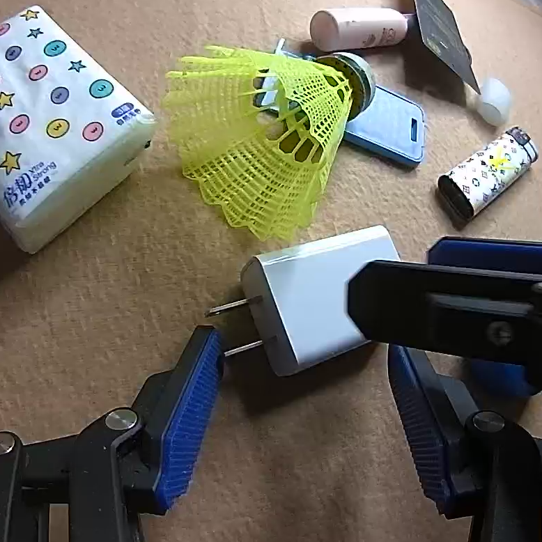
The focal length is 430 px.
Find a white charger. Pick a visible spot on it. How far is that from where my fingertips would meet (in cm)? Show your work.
Where the fingertips would meet: at (306, 335), depth ≈ 13.1 cm
White charger: at (304, 299), depth ≈ 11.9 cm
Forward = object depth − fingertip depth = 11.9 − 13.1 = -1.2 cm
Right of the fingertips ≈ 0.0 cm
Down from the fingertips ≈ -1.4 cm
Distance = √(forward² + right² + down²) = √((-1.2)² + 0.0² + (-1.4)²) = 1.8 cm
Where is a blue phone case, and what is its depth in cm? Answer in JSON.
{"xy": [389, 129], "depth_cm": 18.5}
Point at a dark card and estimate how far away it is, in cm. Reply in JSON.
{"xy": [439, 35], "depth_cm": 21.7}
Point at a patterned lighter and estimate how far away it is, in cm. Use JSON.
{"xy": [489, 178], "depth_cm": 18.8}
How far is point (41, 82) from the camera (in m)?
0.107
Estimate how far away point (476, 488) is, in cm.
6.2
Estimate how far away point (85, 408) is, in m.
0.105
